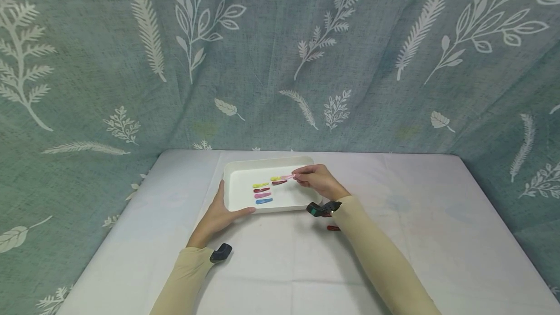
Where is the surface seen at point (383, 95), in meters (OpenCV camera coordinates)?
(0.278, -0.185, 0.578)

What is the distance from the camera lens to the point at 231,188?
0.652 m

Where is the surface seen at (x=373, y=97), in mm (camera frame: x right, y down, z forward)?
(253, -180, 587)

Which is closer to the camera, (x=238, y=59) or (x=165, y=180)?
(x=238, y=59)

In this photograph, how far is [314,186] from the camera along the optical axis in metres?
0.530

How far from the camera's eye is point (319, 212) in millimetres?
485

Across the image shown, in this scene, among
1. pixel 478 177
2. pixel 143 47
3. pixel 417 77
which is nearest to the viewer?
pixel 143 47

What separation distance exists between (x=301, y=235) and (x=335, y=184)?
0.172 metres

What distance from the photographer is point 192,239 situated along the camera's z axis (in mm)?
476

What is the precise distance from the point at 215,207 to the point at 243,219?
0.085 m

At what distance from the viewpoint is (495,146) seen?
58.0 cm

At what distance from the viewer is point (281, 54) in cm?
50.9

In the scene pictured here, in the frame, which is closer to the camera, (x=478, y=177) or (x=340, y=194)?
(x=340, y=194)

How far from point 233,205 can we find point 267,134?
26.8 centimetres

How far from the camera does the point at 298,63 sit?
1.689 ft

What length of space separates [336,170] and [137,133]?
0.587 metres

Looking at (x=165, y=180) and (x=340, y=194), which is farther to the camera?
(x=165, y=180)

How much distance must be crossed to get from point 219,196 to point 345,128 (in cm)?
42.7

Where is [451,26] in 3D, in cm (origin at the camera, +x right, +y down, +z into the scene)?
(36.2, -30.7, 45.1)

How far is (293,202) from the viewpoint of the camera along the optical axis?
595 mm

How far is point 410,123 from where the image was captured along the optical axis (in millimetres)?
633

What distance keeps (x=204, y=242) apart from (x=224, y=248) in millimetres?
49

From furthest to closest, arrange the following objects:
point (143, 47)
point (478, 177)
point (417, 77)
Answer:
1. point (478, 177)
2. point (417, 77)
3. point (143, 47)
